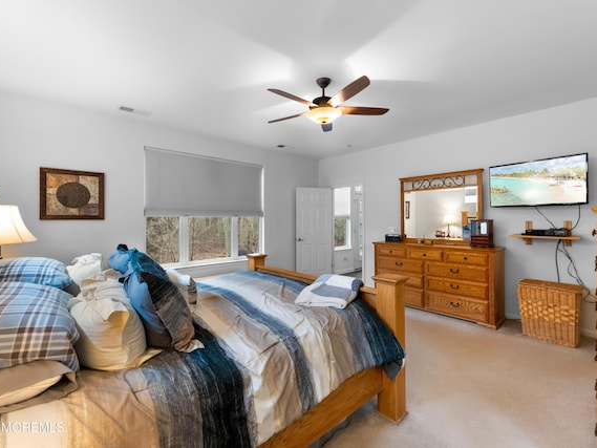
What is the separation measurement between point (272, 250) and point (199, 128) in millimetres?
2288

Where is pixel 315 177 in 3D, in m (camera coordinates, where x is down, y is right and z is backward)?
(-0.94, 0.34, -5.93)

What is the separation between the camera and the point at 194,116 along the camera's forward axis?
11.5ft

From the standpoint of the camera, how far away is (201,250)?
4399 mm

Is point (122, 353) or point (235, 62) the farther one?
point (235, 62)

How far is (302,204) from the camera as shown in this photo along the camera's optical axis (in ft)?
18.0

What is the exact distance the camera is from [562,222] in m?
3.33

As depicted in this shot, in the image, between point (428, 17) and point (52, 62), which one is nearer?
point (428, 17)

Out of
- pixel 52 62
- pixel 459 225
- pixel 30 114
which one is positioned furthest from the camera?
pixel 459 225

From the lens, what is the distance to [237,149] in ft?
15.2

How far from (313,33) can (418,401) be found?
269 centimetres

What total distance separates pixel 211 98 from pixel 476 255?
11.6ft

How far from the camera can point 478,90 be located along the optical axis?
2.87 m

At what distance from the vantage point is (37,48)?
2.12 metres

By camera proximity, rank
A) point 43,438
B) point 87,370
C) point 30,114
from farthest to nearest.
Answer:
point 30,114 > point 87,370 > point 43,438

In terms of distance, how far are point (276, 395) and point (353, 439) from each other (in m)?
0.83

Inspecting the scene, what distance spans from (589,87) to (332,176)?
3.66 m

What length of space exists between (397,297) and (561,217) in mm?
2868

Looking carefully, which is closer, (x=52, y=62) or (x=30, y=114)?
(x=52, y=62)

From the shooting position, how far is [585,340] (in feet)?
10.1

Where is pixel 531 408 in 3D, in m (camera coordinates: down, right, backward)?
(1.27, 1.61, -2.02)

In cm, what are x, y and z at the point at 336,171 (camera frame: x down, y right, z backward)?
(-103, 74, -571)

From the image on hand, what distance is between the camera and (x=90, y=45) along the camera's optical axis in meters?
2.09
